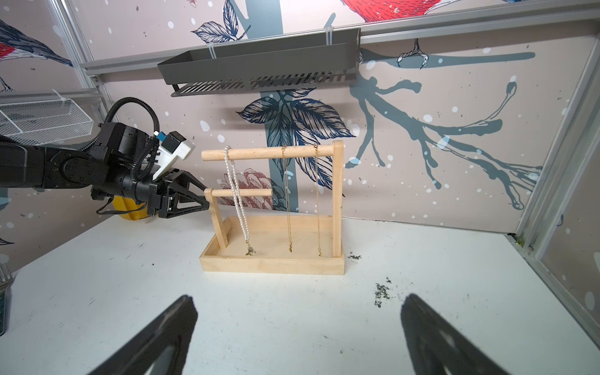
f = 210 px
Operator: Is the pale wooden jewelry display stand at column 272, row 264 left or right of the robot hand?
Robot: Left.
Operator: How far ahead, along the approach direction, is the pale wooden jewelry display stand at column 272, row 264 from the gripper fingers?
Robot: 25.7 centimetres.
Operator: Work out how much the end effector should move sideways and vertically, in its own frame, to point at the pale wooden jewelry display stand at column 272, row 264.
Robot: Left: 5.5 centimetres / down: 24.1 centimetres.
